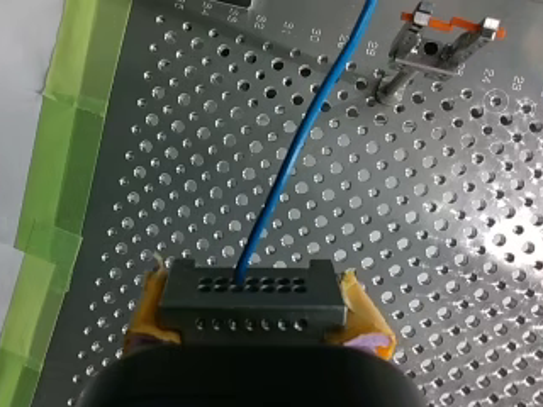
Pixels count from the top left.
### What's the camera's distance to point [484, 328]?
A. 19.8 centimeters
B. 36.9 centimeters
B

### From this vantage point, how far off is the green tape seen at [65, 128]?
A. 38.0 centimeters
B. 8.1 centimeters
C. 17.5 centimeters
A

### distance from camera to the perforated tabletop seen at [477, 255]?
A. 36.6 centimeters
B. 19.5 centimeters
A

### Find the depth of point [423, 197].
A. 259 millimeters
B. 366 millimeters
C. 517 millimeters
B

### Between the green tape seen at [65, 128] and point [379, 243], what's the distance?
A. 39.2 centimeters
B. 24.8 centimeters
B

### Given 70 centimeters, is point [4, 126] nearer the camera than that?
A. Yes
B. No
A

